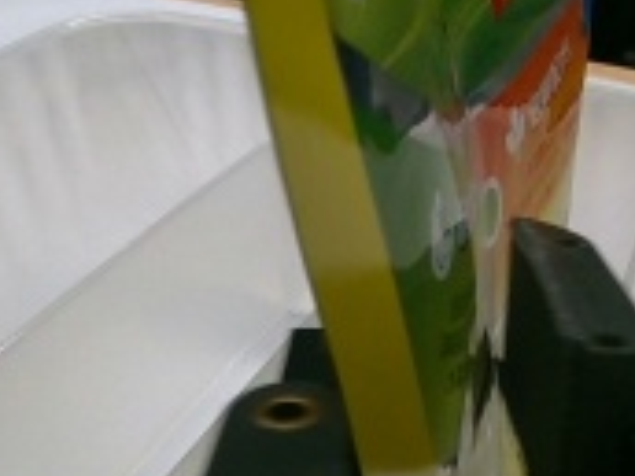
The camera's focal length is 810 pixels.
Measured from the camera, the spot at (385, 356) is 6.8 cm away.
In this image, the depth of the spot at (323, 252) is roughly 6.2 cm.
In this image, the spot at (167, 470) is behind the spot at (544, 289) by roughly 14.1 cm.
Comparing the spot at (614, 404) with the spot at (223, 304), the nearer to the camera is the spot at (614, 404).
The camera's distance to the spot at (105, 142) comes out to 24.5 cm.
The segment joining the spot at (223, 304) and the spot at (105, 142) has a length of 6.1 cm.
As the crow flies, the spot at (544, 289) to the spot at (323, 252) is 3.2 cm.
